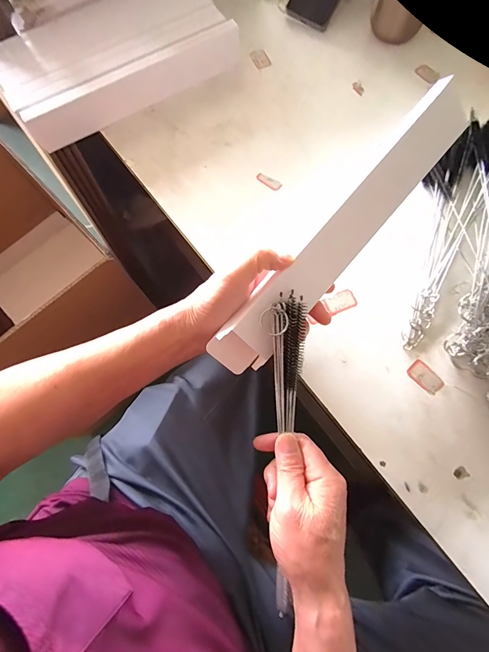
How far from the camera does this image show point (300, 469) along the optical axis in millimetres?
287

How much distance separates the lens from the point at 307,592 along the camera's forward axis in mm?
244

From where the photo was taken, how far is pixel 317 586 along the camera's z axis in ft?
0.791

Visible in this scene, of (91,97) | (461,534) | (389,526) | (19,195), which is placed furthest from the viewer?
(19,195)

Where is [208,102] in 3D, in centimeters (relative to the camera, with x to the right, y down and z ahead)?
(-5.1, -31.9, 46.3)

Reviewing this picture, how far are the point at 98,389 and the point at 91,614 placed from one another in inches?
6.39

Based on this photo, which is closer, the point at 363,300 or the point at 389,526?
the point at 363,300

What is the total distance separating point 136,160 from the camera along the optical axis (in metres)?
0.440

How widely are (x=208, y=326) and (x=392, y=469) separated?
0.232 m

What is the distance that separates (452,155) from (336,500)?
1.389 ft

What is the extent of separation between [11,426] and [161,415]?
19.7 cm

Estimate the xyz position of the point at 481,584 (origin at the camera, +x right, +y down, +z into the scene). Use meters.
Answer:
(0.211, 0.230, 0.289)

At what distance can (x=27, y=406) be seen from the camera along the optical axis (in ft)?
0.915

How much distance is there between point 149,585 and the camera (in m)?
0.252

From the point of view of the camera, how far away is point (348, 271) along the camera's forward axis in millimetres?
388

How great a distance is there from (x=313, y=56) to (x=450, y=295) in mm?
407

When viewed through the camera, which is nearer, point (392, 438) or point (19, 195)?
point (392, 438)

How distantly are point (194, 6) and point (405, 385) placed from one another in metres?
0.560

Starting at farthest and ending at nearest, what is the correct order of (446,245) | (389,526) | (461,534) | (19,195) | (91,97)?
(19,195) > (389,526) > (91,97) > (446,245) > (461,534)

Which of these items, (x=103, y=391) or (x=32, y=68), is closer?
(x=103, y=391)

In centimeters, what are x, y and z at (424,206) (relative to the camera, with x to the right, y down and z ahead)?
(22.1, -14.7, 39.8)

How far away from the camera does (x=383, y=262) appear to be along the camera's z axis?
1.267ft

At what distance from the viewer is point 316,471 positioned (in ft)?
0.928
